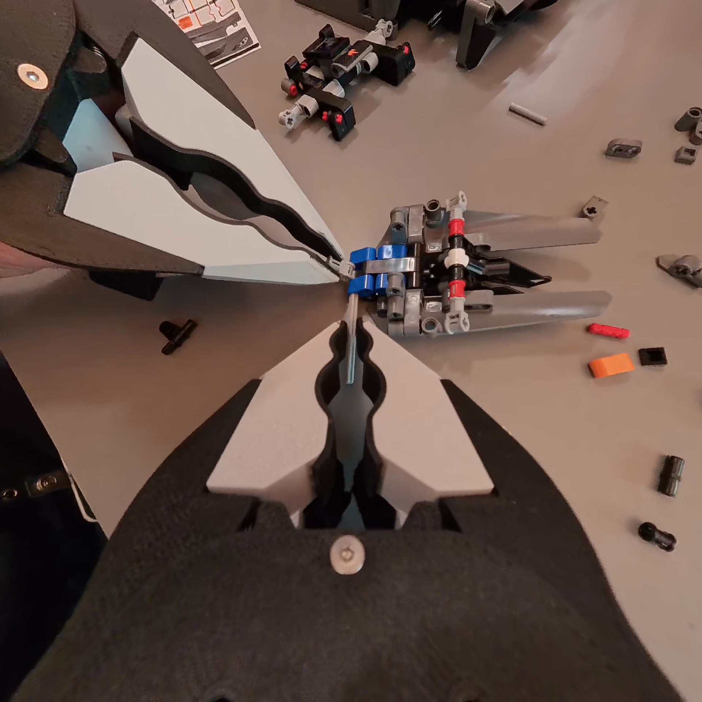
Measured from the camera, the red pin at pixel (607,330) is 5.4 in away.
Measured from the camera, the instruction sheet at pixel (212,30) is 9.6 in away.
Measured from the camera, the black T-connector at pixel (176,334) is 6.6 in away.
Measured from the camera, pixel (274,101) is 8.4 in away.
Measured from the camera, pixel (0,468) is 6.3 in away.
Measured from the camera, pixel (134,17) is 3.7 in away.
